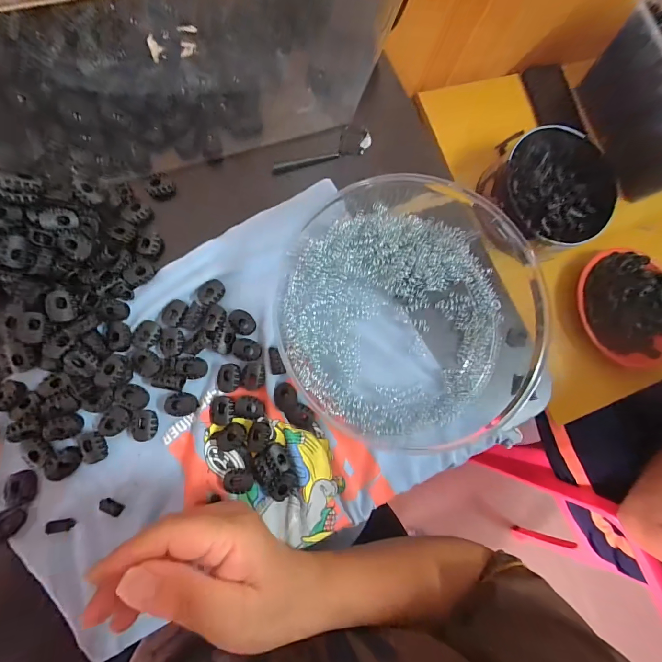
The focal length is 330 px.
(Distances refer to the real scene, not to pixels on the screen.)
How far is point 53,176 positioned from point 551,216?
0.601 m

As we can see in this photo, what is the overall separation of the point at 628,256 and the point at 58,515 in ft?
2.599

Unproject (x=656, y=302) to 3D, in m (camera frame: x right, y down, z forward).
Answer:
(0.515, -0.045, 0.527)

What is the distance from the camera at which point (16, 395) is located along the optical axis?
0.755 feet

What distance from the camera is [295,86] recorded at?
0.316m

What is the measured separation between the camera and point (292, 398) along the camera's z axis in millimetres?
264

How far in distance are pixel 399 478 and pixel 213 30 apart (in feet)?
1.350

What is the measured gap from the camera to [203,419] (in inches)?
9.80

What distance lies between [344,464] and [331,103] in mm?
327

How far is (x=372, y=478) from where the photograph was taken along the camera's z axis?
0.854 feet

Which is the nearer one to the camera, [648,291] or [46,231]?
[46,231]

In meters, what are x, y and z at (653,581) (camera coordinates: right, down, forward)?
(0.535, 0.415, 0.555)

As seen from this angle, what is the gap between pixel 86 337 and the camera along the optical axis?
0.774 ft

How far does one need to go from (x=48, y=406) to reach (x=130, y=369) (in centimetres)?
5.5

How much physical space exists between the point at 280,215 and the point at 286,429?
0.579 ft

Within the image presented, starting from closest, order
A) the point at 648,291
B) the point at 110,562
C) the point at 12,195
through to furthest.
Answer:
the point at 110,562, the point at 12,195, the point at 648,291

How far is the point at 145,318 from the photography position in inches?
10.12

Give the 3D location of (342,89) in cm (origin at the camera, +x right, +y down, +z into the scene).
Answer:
(1.1, -23.3, 32.3)

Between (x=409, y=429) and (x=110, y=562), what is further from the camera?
(x=409, y=429)

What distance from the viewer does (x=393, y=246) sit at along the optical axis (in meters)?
0.279

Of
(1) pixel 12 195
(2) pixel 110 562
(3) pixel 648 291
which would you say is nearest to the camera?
(2) pixel 110 562

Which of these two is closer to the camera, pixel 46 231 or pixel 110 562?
pixel 110 562

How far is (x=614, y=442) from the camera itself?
0.599m
